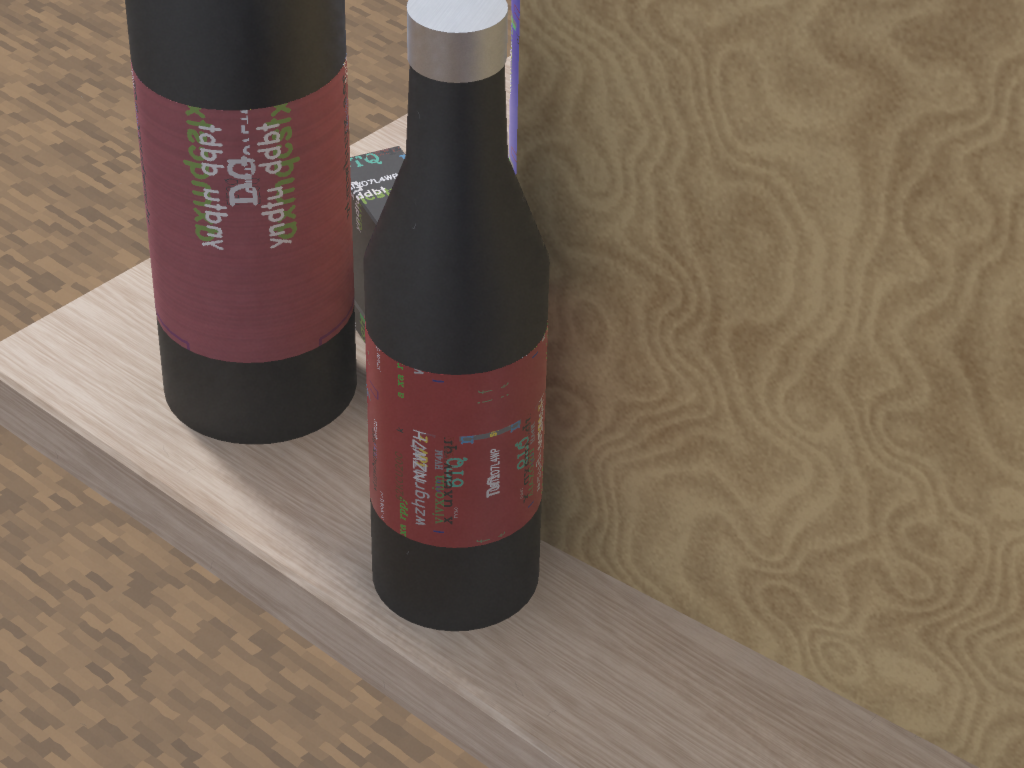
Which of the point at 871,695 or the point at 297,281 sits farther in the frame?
the point at 297,281

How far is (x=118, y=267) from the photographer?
220.2 centimetres

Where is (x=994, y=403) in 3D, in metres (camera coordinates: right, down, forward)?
(0.142, 0.006, 0.681)

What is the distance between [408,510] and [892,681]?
171 millimetres

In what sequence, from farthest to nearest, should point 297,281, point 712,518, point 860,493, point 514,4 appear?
point 514,4, point 297,281, point 712,518, point 860,493

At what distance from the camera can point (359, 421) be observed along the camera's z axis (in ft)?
2.94

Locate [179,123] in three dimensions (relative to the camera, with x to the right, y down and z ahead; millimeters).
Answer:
(-115, -90, 799)

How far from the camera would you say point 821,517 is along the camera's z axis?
751mm

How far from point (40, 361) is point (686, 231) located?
31.6cm

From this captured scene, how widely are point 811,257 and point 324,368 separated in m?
0.24

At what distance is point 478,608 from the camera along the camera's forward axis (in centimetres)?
80.4

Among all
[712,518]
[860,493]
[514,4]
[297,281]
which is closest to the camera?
[860,493]

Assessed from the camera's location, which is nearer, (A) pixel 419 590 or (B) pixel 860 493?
(B) pixel 860 493

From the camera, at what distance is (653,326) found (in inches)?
29.66

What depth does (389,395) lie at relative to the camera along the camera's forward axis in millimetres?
754

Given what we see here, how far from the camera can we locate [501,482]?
0.77m

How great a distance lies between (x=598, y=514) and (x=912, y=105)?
0.23 metres

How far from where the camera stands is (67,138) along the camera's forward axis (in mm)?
2373

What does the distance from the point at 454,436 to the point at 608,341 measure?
2.44 inches

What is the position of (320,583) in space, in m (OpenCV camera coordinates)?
(-0.068, 0.071, 0.827)

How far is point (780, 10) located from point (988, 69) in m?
0.07

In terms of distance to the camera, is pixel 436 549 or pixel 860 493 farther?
pixel 436 549

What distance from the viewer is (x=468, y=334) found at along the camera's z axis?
2.386 ft
